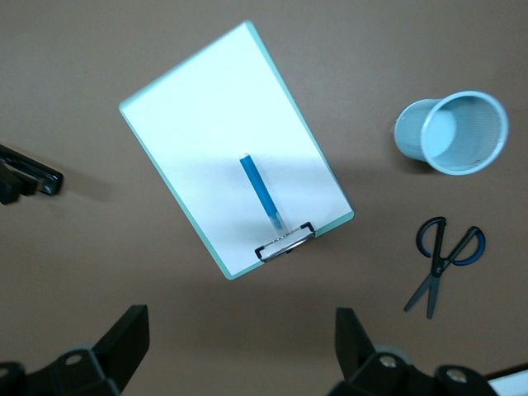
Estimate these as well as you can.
What forward advance puts the fingertips level with the blue marker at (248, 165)? -> Roughly 29.8 centimeters
Are your fingers closer to the clipboard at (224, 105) or the scissors? -> The clipboard
